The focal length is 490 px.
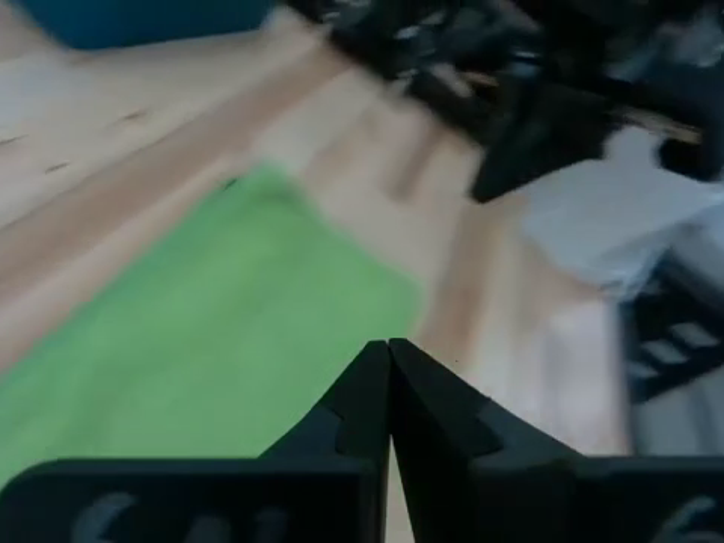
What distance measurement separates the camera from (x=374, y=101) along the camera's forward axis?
526 mm

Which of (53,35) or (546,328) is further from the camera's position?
(546,328)

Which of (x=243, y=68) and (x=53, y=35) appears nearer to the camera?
(x=53, y=35)

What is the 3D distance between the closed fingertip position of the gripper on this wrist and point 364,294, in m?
0.21

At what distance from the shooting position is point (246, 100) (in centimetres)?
39.8

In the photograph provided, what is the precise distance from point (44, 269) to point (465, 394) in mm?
220

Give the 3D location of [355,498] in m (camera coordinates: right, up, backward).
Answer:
(-0.001, -0.016, -0.035)

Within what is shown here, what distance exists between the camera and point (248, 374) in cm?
24.2

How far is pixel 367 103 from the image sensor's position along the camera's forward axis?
512 millimetres

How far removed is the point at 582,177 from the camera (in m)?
0.46

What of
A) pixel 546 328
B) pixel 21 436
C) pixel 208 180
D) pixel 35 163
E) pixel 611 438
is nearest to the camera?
pixel 21 436

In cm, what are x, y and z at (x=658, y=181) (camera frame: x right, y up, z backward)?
(24.9, 7.5, -42.0)

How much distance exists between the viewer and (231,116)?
0.37 m

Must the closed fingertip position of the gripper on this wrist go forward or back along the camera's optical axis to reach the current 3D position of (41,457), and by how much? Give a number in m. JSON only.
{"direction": "forward", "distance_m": 0.065}

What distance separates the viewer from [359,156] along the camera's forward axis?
0.44 meters

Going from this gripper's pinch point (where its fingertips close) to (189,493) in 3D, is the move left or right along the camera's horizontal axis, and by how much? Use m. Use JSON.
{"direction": "left", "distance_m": 0.017}

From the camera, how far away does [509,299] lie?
413mm

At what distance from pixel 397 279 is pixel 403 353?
258mm

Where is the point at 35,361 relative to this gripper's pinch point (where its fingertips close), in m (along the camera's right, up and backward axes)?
(-0.140, -0.017, -0.085)

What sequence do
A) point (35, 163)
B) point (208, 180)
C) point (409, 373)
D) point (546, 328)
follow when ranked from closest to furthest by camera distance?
point (409, 373) → point (35, 163) → point (208, 180) → point (546, 328)

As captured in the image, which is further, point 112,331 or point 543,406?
point 543,406

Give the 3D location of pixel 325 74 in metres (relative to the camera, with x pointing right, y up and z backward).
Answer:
(-0.039, 0.204, -0.505)

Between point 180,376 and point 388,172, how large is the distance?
0.28 m

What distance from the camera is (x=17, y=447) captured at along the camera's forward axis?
0.567 feet

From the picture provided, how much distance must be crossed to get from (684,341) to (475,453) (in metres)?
0.70

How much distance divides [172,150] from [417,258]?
0.634 feet
